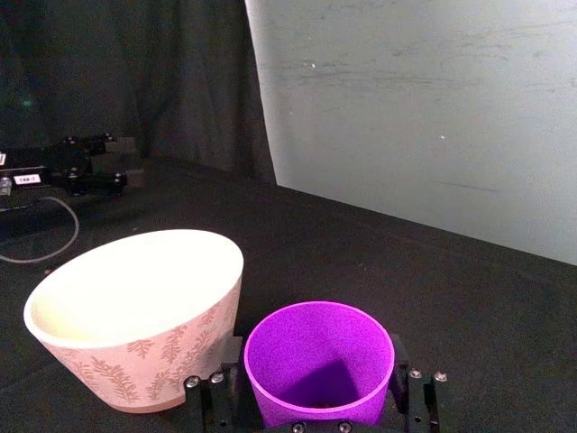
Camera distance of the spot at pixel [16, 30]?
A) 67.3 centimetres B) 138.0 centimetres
A)
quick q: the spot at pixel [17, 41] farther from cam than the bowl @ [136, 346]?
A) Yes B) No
A)
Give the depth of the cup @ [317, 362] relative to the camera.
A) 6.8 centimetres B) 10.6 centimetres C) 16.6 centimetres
C)
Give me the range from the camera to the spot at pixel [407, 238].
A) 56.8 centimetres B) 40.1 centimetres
B)
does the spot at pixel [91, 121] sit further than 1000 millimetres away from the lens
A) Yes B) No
B)
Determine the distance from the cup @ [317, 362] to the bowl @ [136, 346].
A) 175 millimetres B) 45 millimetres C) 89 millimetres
C)
